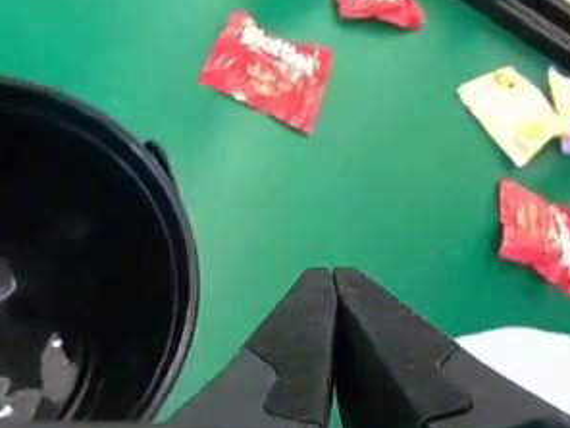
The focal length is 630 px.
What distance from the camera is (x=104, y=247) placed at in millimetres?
271

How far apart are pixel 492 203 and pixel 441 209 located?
0.048m

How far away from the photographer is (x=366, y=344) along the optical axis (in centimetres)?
8.0

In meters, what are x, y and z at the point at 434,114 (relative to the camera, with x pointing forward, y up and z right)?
(0.479, 0.076, 0.115)

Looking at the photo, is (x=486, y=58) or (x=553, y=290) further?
(x=486, y=58)

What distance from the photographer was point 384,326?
0.268 feet

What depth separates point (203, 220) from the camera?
36.2cm

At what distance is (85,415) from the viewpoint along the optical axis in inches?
10.96

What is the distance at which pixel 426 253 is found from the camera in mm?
419

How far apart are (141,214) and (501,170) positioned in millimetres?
329

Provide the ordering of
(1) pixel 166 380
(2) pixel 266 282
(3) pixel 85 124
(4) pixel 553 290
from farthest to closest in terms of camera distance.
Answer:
(4) pixel 553 290
(2) pixel 266 282
(3) pixel 85 124
(1) pixel 166 380

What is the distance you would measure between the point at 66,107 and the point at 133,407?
11.0 cm

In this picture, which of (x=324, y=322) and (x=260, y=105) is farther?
(x=260, y=105)

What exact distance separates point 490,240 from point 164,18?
0.274m

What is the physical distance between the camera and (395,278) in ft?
1.314

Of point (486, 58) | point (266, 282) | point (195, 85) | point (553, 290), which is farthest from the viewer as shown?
point (486, 58)

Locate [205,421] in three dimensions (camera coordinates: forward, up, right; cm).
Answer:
(5.6, -1.8, -0.7)

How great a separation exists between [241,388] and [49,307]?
0.263 meters

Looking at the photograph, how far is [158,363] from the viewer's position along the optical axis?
213 mm

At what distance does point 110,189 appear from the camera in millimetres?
249

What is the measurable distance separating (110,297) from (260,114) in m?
0.177

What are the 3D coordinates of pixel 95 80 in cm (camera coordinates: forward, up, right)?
(37.2, 8.1, -11.4)

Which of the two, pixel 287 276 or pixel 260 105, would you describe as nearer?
pixel 287 276
